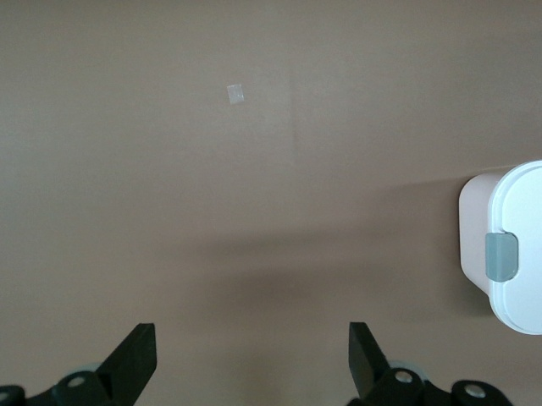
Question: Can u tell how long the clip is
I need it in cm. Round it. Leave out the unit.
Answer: 7

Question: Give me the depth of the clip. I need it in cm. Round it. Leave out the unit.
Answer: 43

